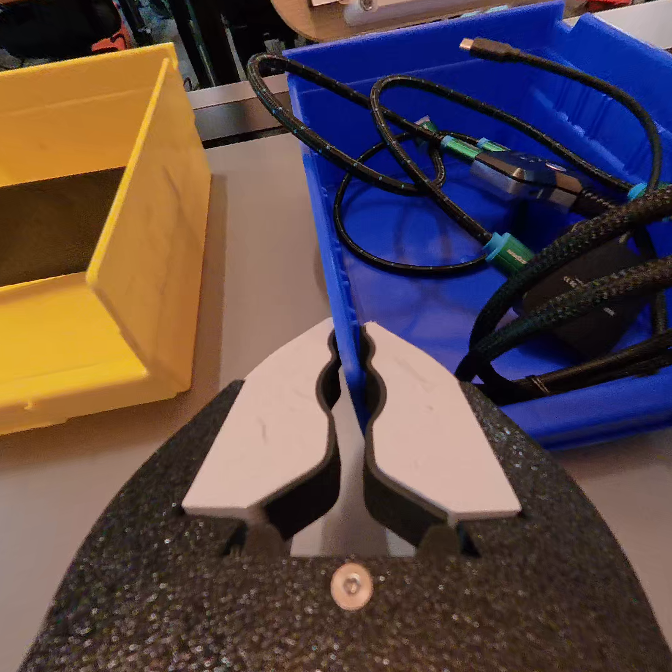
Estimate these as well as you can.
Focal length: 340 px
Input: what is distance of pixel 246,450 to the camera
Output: Maybe 0.074 meters.
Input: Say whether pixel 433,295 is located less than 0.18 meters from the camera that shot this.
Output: No
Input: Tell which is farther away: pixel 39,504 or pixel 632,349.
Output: Pixel 39,504 is deeper.
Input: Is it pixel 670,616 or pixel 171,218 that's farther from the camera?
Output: Pixel 171,218 is the farther one.
